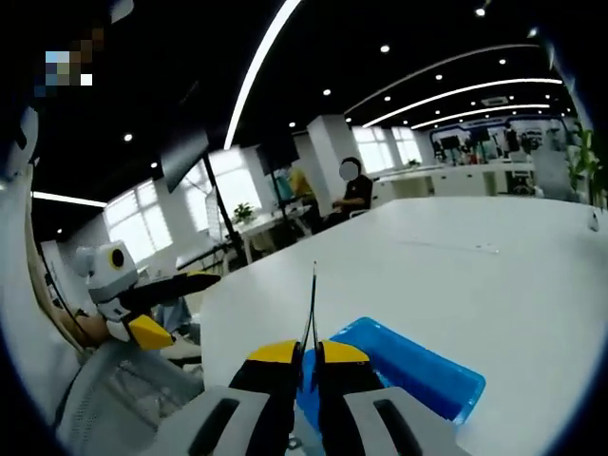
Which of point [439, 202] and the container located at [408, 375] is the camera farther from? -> point [439, 202]
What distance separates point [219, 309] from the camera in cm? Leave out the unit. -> 47.4
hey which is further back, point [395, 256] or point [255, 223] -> point [255, 223]
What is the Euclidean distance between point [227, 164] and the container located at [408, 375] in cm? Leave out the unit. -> 458.6
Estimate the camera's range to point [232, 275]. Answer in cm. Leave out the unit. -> 72.7
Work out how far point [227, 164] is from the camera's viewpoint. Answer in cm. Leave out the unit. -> 392.0
